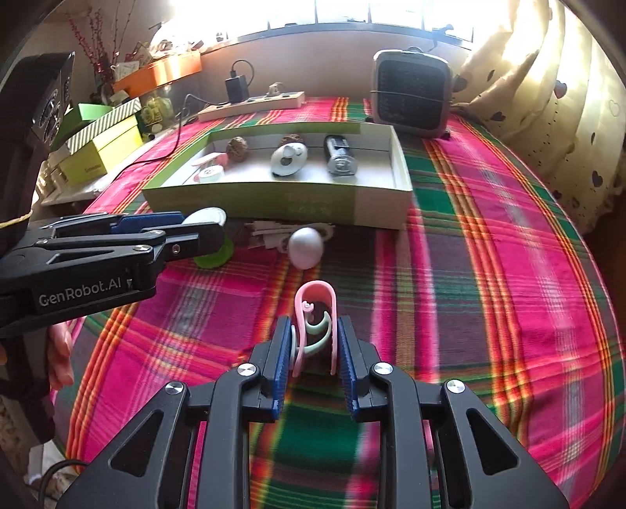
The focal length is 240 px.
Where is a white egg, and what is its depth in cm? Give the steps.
Location: (305, 248)
Endpoints: (305, 227), (305, 269)
Apparent span = 269 - 227 = 42 px
Actual span ~ 2.5 cm
Depth = focal length * actual span / apparent span = 240 * 2.5 / 42 = 14.3 cm
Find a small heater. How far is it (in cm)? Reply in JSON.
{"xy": [411, 83], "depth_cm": 24.0}
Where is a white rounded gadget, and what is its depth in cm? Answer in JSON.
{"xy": [290, 157], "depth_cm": 22.2}
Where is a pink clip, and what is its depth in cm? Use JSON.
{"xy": [313, 290], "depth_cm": 12.5}
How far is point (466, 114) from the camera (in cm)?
41.1
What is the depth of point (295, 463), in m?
0.083
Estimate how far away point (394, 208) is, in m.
0.157
